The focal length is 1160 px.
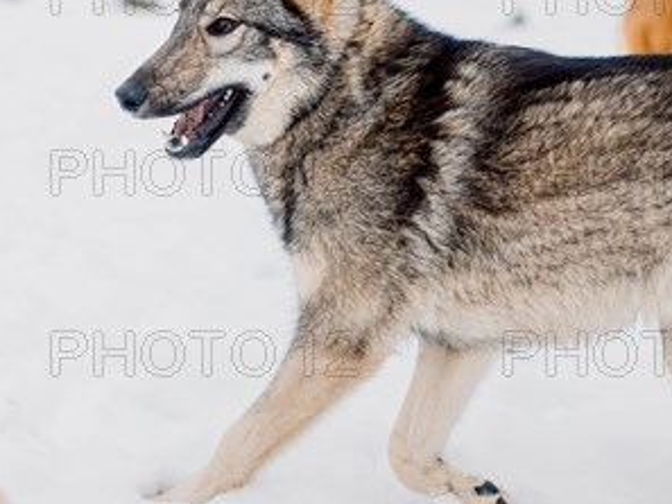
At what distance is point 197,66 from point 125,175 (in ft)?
8.63

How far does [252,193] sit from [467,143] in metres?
2.81

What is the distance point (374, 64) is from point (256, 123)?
0.40 metres

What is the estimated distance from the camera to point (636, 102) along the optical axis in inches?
123

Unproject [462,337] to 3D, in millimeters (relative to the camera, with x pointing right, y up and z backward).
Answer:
(362, -246, -3348)

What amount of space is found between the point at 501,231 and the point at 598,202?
27 cm

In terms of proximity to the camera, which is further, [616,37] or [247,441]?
[616,37]

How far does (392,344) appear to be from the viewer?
334 centimetres

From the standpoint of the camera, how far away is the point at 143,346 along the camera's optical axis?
428 centimetres

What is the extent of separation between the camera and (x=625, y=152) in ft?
10.1

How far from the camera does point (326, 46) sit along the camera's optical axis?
3.49m

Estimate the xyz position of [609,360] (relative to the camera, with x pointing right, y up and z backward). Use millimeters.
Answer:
(1011, -401, -4359)

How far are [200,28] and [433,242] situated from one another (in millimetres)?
996

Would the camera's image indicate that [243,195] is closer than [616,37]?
Yes

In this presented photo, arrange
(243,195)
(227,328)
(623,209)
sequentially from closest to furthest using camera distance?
1. (623,209)
2. (227,328)
3. (243,195)

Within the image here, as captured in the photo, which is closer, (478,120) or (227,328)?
(478,120)

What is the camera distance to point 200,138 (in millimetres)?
3526

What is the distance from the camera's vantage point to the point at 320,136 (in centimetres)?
340

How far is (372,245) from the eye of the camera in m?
3.28

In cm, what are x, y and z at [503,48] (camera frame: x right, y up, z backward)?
(50, 61, -348)

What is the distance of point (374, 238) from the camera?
3282mm

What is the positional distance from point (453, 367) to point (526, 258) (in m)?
0.45

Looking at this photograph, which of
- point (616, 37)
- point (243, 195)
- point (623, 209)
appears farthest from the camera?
point (616, 37)
